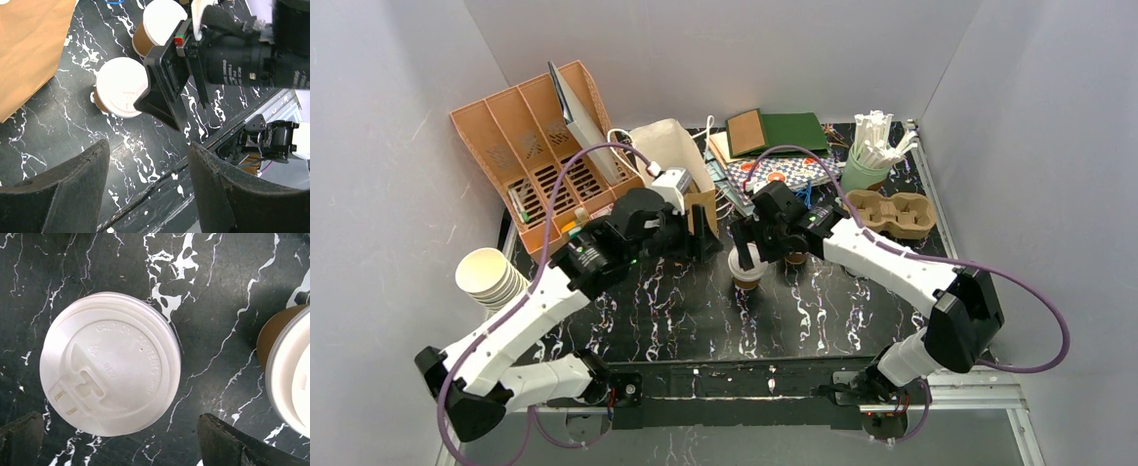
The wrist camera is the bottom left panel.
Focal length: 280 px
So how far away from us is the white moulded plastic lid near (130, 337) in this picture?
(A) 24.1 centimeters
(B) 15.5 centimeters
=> (B) 15.5 centimeters
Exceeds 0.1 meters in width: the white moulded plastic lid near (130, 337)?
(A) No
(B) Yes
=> (A) No
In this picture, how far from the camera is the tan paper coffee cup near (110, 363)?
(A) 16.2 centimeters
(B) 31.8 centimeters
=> (A) 16.2 centimeters
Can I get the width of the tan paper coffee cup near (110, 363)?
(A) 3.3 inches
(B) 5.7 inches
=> (A) 3.3 inches
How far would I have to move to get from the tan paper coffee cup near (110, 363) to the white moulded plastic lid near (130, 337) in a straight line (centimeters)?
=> 1.9 centimeters
